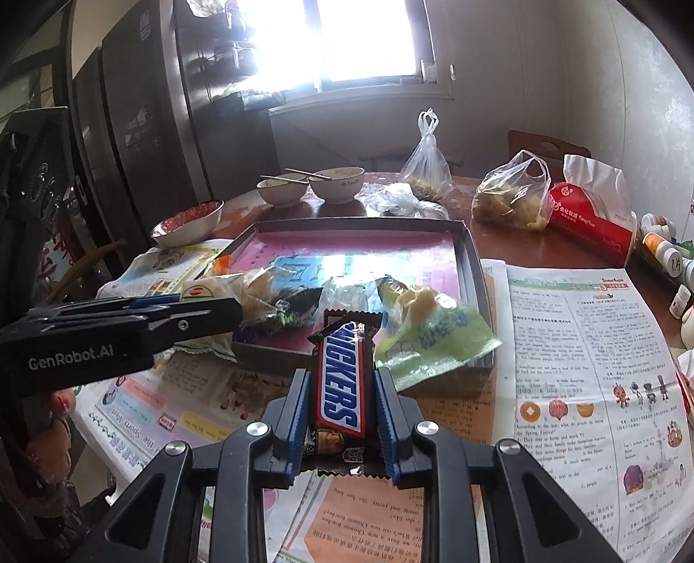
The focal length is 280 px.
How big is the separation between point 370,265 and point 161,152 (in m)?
0.993

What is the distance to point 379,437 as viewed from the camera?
0.308ft

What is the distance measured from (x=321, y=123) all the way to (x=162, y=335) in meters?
1.409

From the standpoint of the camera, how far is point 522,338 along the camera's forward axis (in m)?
0.213

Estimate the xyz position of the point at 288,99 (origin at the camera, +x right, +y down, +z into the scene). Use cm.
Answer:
(-29.8, -95.4, 118.2)

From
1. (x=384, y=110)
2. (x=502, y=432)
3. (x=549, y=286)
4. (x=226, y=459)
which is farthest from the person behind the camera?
(x=384, y=110)

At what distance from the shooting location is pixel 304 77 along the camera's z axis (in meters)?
1.143

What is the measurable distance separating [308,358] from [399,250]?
0.200 m

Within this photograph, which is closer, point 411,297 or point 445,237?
point 411,297

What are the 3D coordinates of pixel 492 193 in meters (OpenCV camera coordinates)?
(0.239, -0.149, 0.392)

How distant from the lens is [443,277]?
27.8 centimetres

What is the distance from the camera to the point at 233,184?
1055 millimetres

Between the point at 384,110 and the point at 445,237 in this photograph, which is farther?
the point at 384,110

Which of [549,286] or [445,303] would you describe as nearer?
[445,303]

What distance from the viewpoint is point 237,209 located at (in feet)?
2.048

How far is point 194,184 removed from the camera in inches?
33.54

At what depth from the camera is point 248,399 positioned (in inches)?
7.84

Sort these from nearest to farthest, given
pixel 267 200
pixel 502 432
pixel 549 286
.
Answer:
1. pixel 502 432
2. pixel 549 286
3. pixel 267 200

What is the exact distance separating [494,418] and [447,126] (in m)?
1.299

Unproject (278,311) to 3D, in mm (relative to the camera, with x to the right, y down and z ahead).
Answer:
(-56, 24, 218)

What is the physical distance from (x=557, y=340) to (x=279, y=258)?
0.341 meters

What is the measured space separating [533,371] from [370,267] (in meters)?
0.205

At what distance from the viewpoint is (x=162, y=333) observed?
0.297ft
